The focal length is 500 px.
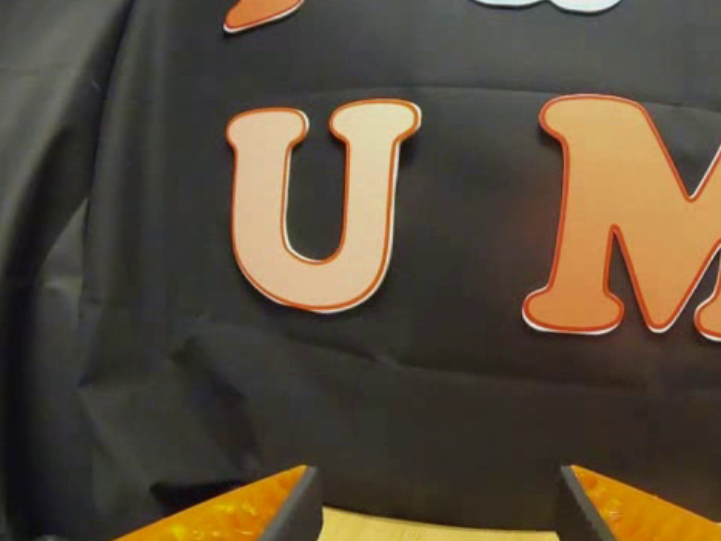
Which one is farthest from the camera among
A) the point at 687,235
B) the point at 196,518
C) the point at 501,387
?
the point at 501,387

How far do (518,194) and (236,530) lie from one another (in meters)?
0.542

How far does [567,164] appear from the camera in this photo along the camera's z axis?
53.7 cm

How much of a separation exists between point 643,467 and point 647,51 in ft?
2.146

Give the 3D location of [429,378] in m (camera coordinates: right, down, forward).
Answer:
(0.087, 0.161, 0.626)

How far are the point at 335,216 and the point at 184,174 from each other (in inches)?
10.77

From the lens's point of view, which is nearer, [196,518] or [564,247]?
[196,518]

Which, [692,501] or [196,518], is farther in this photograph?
[692,501]

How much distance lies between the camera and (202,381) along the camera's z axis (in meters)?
0.736

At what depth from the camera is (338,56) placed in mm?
618

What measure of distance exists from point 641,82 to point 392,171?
35.1cm

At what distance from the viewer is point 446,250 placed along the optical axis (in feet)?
1.956

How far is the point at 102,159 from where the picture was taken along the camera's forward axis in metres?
0.696

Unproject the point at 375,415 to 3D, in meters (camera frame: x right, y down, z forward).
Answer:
(0.016, 0.228, 0.657)

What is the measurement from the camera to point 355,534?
629 millimetres

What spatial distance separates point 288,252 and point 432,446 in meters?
0.361

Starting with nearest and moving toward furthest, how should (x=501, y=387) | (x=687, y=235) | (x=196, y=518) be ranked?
1. (x=196, y=518)
2. (x=687, y=235)
3. (x=501, y=387)

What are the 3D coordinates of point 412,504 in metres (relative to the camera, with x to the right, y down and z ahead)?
(0.065, 0.404, 0.668)

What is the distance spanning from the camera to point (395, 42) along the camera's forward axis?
59.1cm

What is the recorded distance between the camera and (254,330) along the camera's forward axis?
703mm

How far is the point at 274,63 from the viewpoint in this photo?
0.655m

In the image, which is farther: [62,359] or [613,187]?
[62,359]

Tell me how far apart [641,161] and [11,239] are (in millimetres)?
868
